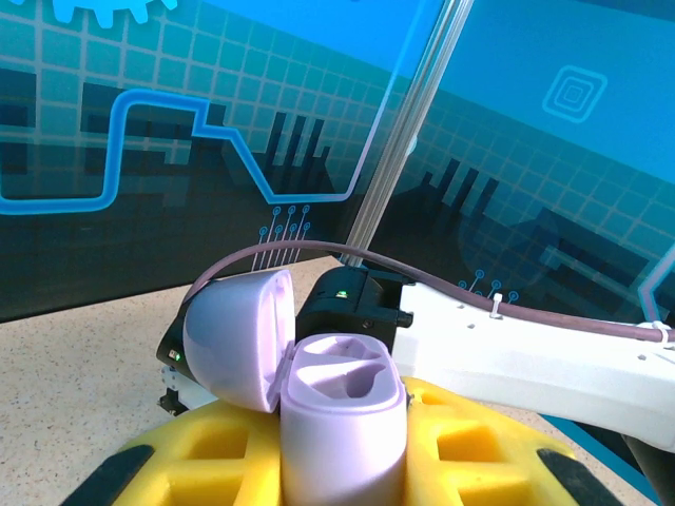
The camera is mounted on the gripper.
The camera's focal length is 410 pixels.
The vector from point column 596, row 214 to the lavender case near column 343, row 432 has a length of 73 centimeters.
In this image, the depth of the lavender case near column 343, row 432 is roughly 6 centimeters.
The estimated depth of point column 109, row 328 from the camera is 53 centimeters.
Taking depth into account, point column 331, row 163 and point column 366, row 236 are 23 centimeters apart.
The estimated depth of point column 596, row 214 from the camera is 65 centimeters.
